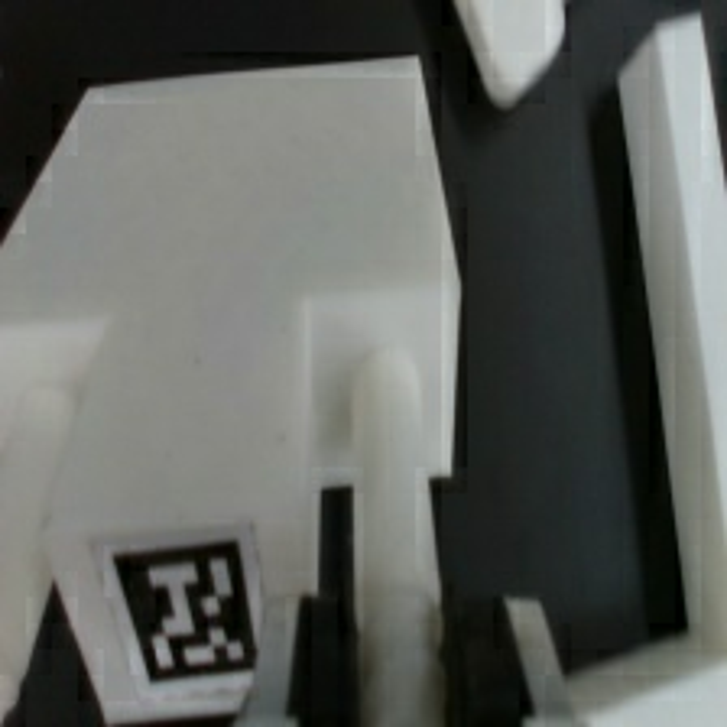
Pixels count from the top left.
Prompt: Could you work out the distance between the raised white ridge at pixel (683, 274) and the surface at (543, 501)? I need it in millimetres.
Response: 78

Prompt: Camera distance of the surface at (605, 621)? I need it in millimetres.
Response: 226

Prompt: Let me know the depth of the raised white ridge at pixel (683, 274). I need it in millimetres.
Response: 213

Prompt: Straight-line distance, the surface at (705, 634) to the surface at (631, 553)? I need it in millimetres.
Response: 32

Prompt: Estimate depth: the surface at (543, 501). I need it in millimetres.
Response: 227

